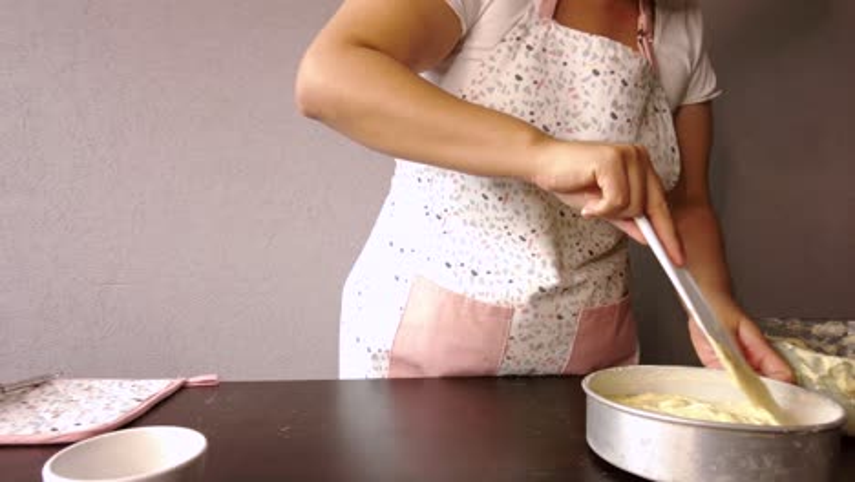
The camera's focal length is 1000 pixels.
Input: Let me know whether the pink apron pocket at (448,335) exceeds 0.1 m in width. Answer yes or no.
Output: yes
